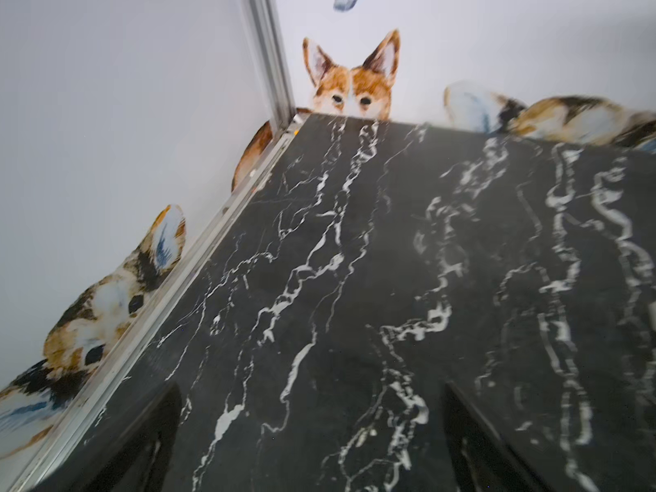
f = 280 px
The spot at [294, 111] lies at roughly 49.7 cm from the camera.
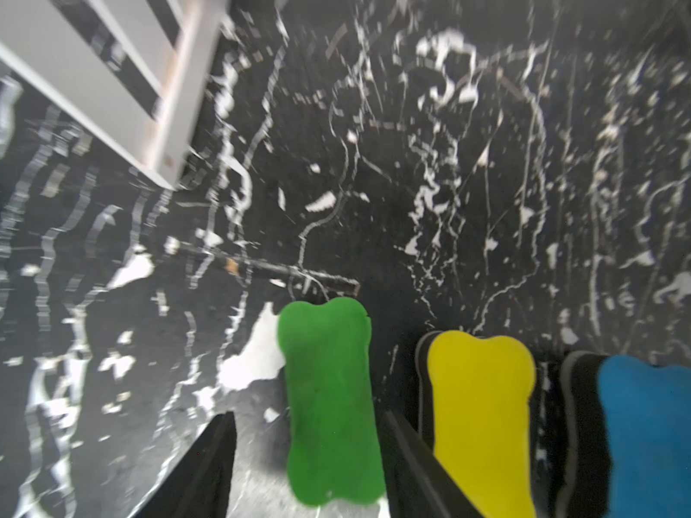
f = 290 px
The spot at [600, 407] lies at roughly 12.0 cm from the camera.
